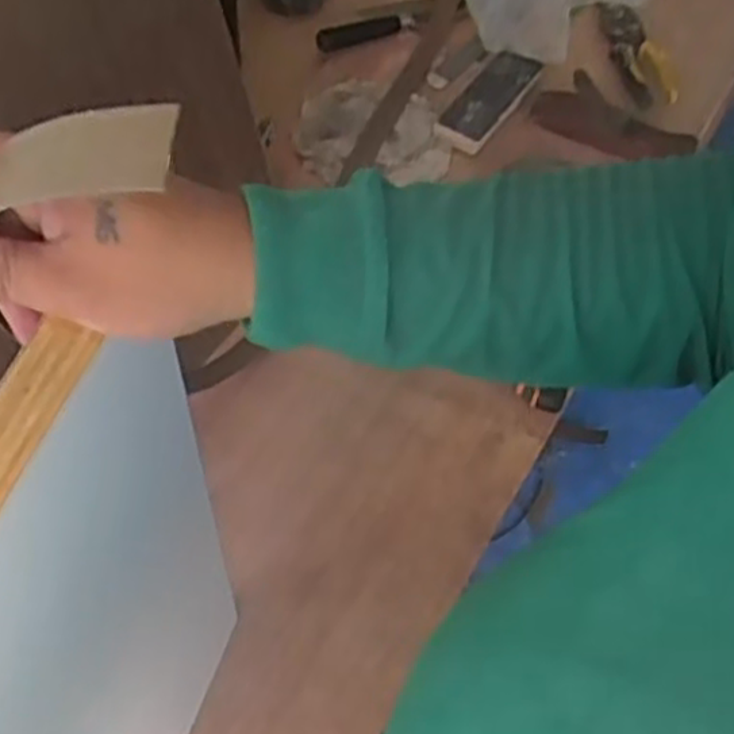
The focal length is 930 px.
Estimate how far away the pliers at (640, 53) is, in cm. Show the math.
Edges: (614, 5), (664, 103)
Real size across the line of sight ≈ 13.7 cm
Apparent size = √((664 - 614)² + (103 - 5)²) = 110 px
Depth = focal length × real size / apparent size = 930 × 13.7 / 110 = 115.8 cm
